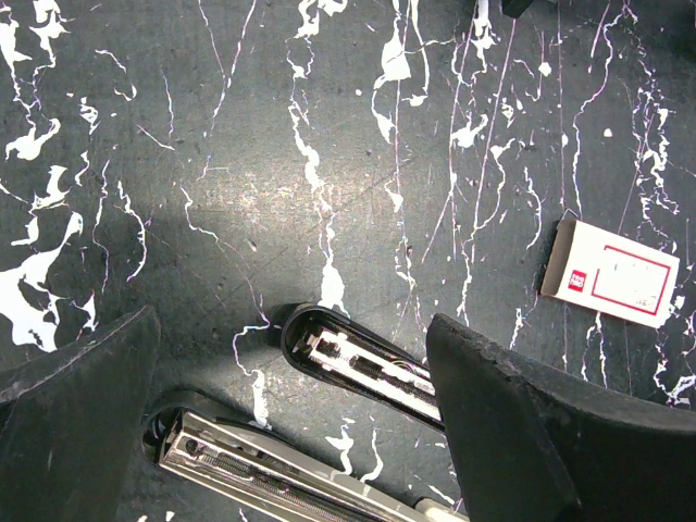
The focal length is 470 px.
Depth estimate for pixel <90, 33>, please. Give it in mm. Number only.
175

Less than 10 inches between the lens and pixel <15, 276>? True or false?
True

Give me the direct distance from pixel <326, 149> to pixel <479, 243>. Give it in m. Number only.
0.088

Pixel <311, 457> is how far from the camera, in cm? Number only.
21.3

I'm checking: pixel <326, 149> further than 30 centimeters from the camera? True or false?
False

